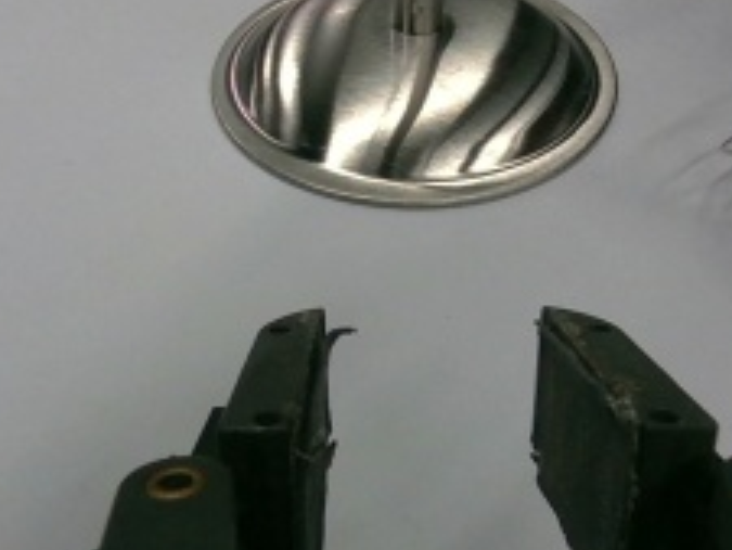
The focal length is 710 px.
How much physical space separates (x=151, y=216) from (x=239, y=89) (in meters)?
0.061

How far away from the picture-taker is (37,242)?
8.42 inches

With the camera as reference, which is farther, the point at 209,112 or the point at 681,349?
the point at 209,112

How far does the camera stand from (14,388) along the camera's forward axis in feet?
0.588

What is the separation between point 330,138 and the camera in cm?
23.3

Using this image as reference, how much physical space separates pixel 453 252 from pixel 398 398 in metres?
0.053

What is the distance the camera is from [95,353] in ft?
0.611

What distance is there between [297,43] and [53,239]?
114mm

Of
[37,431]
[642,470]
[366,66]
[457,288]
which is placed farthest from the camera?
[366,66]

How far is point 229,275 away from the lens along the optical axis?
0.671 ft

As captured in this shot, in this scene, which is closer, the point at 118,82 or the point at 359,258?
the point at 359,258

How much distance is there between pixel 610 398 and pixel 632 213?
158 mm

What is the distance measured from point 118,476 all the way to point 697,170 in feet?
0.648

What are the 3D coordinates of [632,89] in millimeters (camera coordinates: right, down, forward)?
(98, -68, 261)

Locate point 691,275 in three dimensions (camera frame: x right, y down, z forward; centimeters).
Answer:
(9.4, 0.0, 20.2)

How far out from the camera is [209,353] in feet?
0.612

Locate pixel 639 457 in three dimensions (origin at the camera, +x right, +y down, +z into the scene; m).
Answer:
(0.027, 0.018, 0.069)

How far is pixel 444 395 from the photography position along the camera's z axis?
6.97 inches

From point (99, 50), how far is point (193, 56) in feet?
0.125

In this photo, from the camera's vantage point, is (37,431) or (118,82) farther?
(118,82)

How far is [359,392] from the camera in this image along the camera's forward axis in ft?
0.583

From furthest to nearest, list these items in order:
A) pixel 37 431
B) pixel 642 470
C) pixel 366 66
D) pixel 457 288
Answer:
1. pixel 366 66
2. pixel 457 288
3. pixel 37 431
4. pixel 642 470

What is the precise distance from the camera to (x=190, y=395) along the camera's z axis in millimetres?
177
